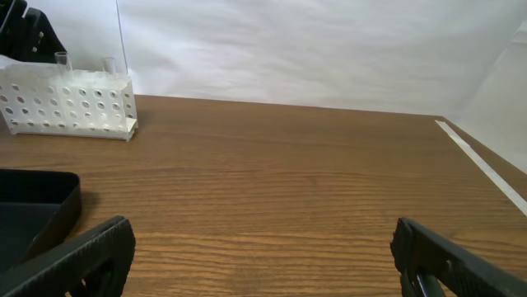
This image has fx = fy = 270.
How much farther forward along the approach axis is the test tube located at (62, 60) than the fingertips, in centimetres? Number only. -> 32.7
The tray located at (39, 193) closer than 20 cm to the fingertips? Answer yes or no. -> No
Does the end effector have to travel left to line up with the test tube located at (62, 60)? Answer yes or no. -> Yes
